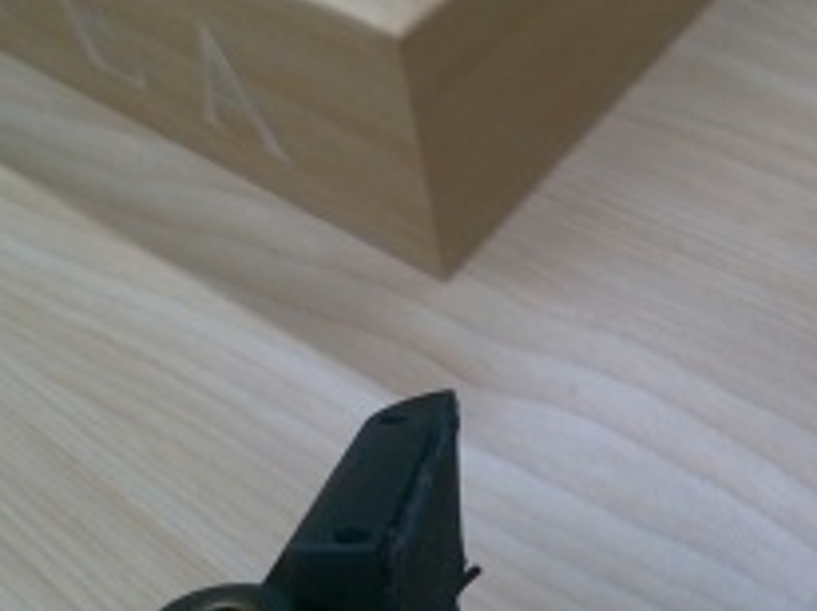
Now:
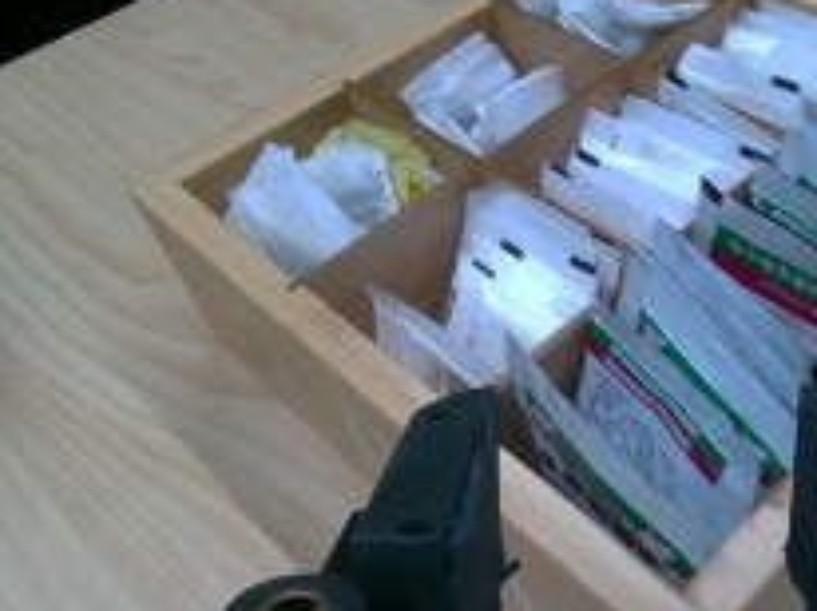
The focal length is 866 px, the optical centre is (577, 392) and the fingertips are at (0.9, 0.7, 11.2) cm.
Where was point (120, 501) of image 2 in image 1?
out of view
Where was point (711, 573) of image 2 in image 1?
out of view
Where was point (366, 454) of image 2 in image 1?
[101, 64]
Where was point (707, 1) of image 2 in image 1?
out of view
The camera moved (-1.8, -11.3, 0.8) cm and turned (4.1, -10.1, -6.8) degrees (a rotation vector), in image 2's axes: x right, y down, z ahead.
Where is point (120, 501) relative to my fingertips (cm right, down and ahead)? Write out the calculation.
Match in image 1: out of view, so can't triangulate
Depth by eye ≈ 28.9 cm
Right of the camera ≈ -15.4 cm
Down from the camera ≈ 3.7 cm
From the fingertips = (right, down, depth) - fingertips = (-15.4, 3.7, 28.9) - (0.9, 0.7, 11.2) = (-16.3, 3.0, 17.7) cm
Between the fingers? no
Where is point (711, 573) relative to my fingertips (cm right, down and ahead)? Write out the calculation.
Match in image 1: out of view, so can't triangulate
Depth by eye ≈ 17.9 cm
Right of the camera = (x - centre x) * depth / focal length = (711 - 577) * 17.9 / 866 = 2.8 cm
Down from the camera = (y - centre y) * depth / focal length = (573 - 392) * 17.9 / 866 = 3.7 cm
From the fingertips = (right, down, depth) - fingertips = (2.8, 3.7, 17.9) - (0.9, 0.7, 11.2) = (1.9, 3.0, 6.7) cm
Between the fingers? no
